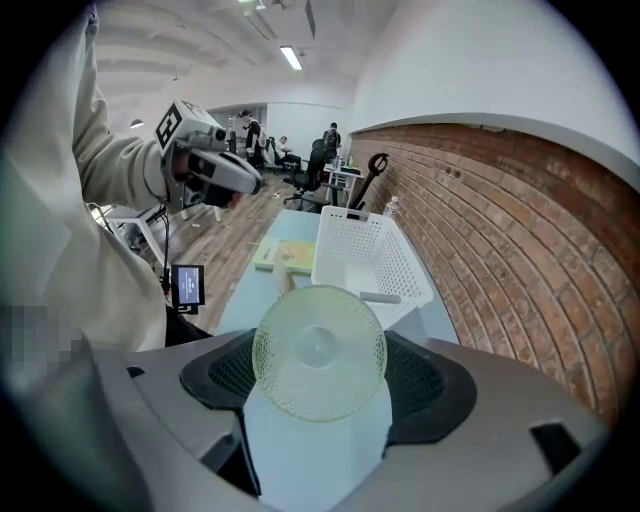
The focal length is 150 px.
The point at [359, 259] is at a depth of 0.62 m.
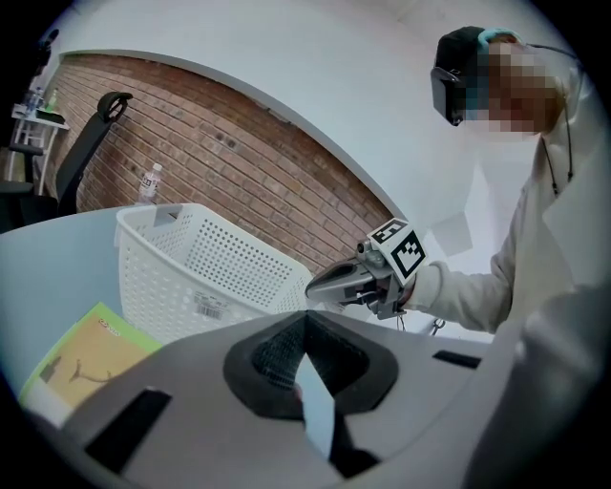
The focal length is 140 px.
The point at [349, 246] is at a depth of 0.81 m.
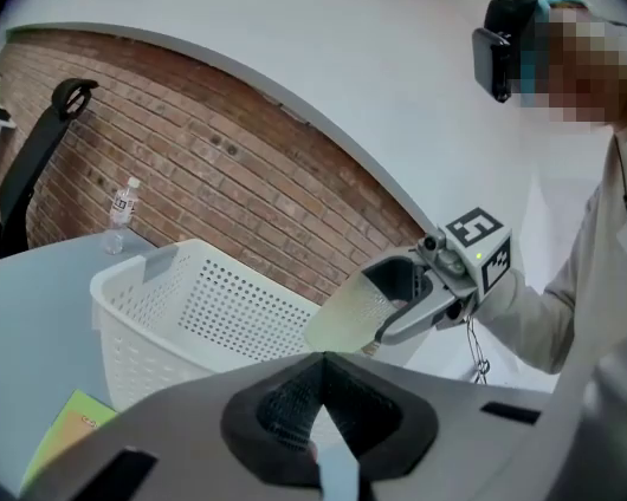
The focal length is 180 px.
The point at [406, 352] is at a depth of 0.71 m.
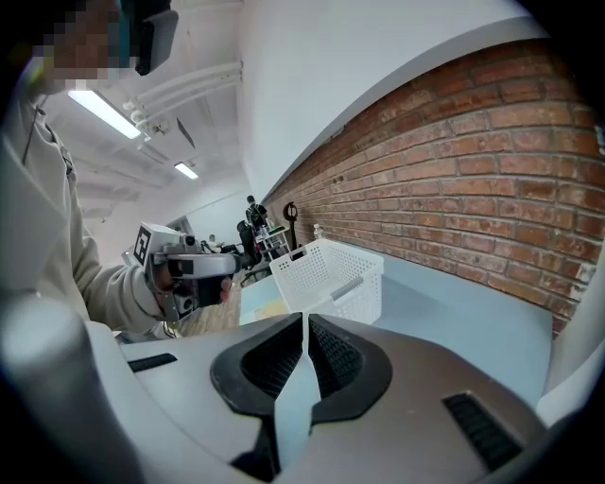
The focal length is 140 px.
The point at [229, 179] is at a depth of 4.04 m.
